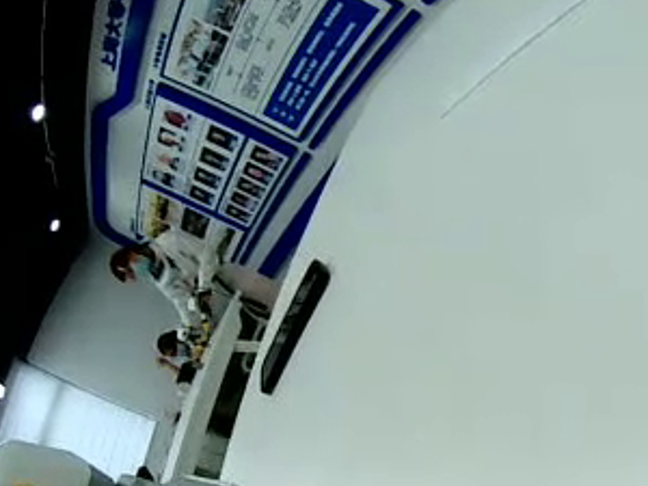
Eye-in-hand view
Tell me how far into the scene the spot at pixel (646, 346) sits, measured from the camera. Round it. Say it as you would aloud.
ten centimetres
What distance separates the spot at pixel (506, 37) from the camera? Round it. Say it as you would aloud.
thirty-nine centimetres
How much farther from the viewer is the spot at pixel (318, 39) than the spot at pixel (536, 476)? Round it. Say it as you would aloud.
two hundred seven centimetres
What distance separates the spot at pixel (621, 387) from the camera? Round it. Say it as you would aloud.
ten centimetres
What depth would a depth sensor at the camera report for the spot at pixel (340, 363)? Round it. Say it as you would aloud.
thirty-three centimetres
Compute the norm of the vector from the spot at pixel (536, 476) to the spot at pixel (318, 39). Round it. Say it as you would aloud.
two hundred thirty-five centimetres
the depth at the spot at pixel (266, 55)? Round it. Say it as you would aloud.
two hundred thirty-one centimetres
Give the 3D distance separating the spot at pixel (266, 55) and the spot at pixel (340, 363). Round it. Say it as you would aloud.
two hundred thirty centimetres
